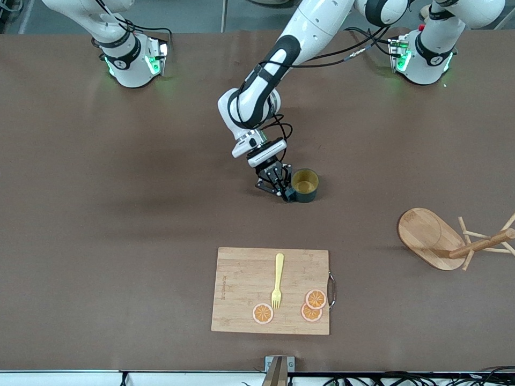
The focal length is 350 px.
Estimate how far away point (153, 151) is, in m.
1.202
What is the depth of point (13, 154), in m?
1.206
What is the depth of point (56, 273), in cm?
105.9
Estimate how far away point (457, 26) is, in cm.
105.2
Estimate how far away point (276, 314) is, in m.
0.989
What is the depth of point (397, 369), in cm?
94.6
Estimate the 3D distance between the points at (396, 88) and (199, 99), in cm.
70.9
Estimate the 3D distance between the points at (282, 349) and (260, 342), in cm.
6.4
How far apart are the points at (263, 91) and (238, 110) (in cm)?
7.9
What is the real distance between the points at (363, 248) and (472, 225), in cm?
34.8
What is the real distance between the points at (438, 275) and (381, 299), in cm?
18.5
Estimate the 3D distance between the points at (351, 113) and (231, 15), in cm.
164.0
